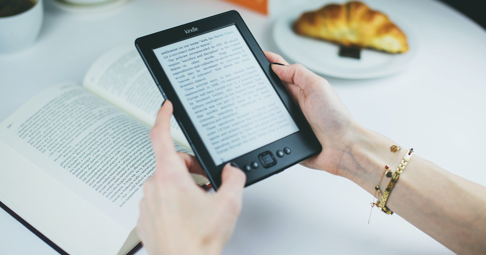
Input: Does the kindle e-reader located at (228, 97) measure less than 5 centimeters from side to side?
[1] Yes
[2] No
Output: 2
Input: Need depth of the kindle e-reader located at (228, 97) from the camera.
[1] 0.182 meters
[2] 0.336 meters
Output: 2
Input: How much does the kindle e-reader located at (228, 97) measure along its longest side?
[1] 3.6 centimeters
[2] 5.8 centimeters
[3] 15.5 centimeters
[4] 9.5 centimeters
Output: 3
